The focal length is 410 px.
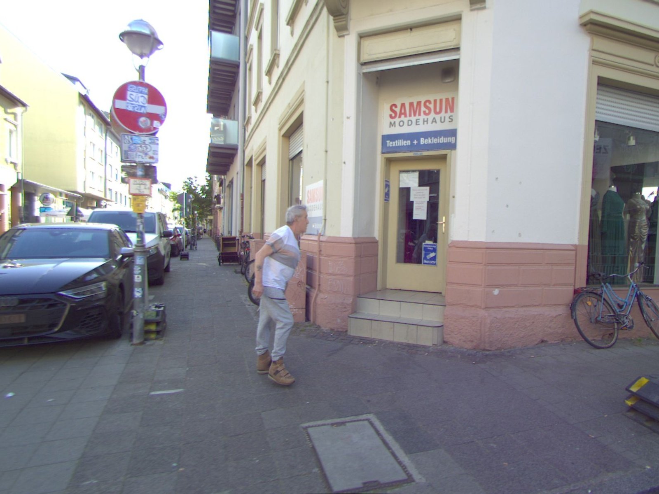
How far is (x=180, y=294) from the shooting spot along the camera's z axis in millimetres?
8048

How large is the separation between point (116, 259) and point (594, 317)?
613 centimetres

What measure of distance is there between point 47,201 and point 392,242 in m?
29.5

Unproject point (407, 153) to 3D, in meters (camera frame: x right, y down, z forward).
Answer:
(1.23, -1.40, 6.26)

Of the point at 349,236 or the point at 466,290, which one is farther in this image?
the point at 349,236

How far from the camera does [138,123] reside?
498cm

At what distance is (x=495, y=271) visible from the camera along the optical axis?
481 cm

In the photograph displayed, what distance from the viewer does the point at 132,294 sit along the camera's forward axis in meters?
5.05

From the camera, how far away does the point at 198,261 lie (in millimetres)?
15699

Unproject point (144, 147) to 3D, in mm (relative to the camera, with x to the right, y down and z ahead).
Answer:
(-2203, -1141, 4999)

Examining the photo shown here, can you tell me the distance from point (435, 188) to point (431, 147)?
59 centimetres

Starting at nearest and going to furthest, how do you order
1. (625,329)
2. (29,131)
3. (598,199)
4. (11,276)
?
(11,276) < (625,329) < (598,199) < (29,131)

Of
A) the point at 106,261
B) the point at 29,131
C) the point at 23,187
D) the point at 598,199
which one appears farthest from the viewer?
the point at 29,131

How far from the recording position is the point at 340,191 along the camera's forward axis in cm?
563

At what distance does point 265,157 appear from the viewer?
10.9 m

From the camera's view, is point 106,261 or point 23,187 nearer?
point 106,261

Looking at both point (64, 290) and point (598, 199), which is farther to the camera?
point (598, 199)

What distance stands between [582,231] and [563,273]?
4.21ft

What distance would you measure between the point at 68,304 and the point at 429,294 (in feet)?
15.1

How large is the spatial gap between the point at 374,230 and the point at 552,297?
2.65 m

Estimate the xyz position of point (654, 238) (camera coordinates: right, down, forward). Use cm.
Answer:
(547, -13, 652)

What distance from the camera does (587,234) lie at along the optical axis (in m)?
6.01

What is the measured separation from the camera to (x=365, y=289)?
19.9 ft
